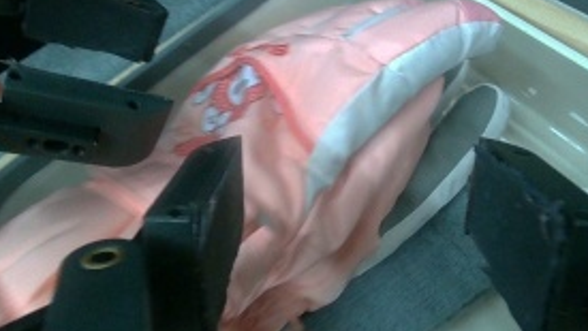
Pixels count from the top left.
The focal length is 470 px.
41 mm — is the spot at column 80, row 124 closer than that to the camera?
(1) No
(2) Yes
1

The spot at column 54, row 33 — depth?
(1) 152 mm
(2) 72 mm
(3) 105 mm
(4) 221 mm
1

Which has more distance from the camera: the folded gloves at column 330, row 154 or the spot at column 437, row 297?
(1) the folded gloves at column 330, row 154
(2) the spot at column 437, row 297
2

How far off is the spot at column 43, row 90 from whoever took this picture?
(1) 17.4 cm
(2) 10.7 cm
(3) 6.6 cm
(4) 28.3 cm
2

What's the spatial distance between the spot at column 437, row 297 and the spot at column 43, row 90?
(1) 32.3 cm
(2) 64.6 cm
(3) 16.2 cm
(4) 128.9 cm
3

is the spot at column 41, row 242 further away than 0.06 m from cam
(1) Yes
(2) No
1

